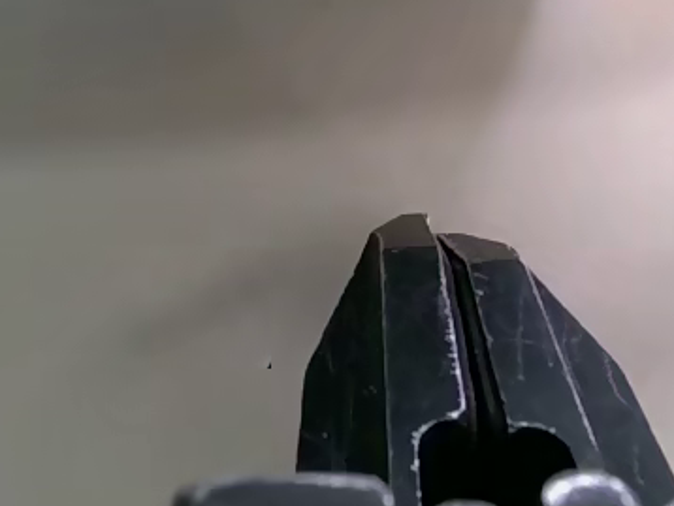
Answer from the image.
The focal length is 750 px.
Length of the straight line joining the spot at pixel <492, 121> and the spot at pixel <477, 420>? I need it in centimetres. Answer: around 6 cm
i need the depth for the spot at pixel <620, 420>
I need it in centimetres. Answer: around 6 cm
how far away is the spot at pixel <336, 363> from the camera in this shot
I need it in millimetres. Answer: around 70 mm
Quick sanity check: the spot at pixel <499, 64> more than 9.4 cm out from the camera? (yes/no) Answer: yes
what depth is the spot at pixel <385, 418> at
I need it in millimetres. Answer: around 62 mm
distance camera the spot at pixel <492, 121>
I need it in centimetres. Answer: around 12 cm
